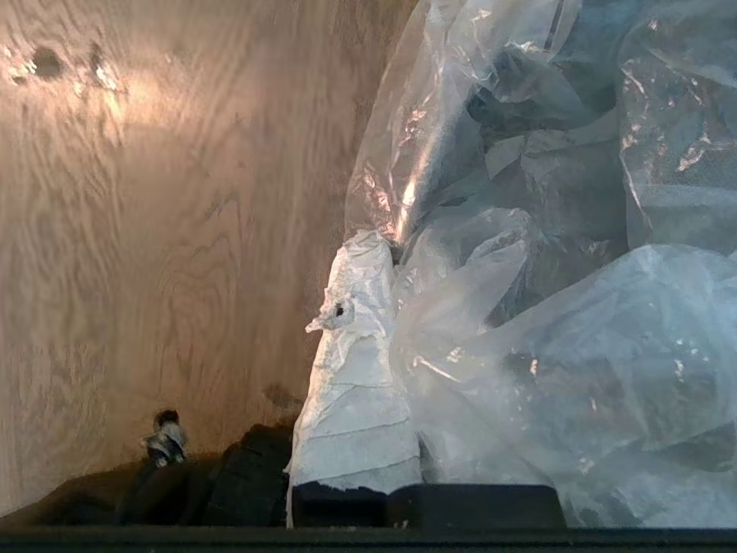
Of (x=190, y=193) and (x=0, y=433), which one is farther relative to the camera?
(x=0, y=433)

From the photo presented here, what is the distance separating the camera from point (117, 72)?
43.6 cm

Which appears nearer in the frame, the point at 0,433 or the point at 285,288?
the point at 285,288

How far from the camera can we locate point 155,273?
1.611 feet

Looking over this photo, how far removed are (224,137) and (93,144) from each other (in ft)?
0.450

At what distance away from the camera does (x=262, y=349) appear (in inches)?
19.34

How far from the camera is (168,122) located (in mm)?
441

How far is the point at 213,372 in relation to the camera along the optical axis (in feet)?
1.677

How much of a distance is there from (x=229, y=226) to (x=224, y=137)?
0.080 m

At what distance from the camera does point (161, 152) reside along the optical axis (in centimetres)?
45.1

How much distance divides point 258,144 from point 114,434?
38.8 cm

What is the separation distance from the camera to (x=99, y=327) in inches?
20.71

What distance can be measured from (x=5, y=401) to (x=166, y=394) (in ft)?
0.768

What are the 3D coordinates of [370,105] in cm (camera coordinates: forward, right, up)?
(40.6, 0.0, 14.0)

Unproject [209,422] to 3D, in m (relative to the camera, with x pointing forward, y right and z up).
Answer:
(0.531, -0.175, -0.158)

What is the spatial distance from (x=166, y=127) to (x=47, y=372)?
0.337 m

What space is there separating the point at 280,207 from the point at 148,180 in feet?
0.438

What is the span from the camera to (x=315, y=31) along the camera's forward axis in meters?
0.397

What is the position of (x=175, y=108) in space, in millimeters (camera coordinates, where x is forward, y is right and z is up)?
(436, -174, 150)

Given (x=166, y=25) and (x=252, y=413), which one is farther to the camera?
(x=252, y=413)

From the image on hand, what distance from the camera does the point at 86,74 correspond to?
1.450 feet
